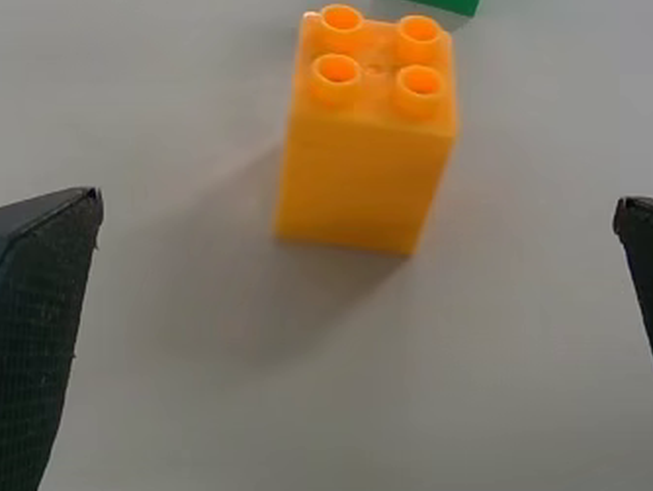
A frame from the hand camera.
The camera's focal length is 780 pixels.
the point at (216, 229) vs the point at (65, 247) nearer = the point at (65, 247)
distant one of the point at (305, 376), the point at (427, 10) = the point at (427, 10)
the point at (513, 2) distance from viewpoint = 23 centimeters
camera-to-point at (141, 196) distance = 17 centimeters
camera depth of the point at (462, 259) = 17 centimeters
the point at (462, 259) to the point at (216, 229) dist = 6 centimeters
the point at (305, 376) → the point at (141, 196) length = 6 centimeters
